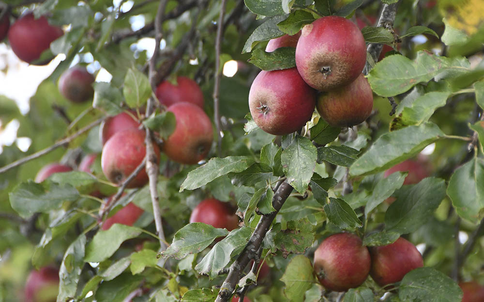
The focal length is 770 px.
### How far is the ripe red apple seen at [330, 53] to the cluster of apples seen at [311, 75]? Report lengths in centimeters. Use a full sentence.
As the crow flies, the ripe red apple seen at [330, 53] to the cluster of apples seen at [311, 75] is 2.7 centimetres.

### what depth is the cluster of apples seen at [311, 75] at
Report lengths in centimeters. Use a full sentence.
From the viewpoint of this photo, the cluster of apples seen at [311, 75] is 72.5 centimetres away.

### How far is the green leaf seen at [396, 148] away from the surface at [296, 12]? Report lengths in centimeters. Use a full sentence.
The distance separating the green leaf seen at [396, 148] and the surface at [296, 12] is roughly 17.0 centimetres.

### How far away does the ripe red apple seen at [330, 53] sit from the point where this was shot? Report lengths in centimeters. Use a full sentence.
From where the picture was taken, the ripe red apple seen at [330, 53] is about 71.8 centimetres away.

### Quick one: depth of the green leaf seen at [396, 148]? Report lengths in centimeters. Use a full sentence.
From where the picture was taken, the green leaf seen at [396, 148] is about 67.1 centimetres away.

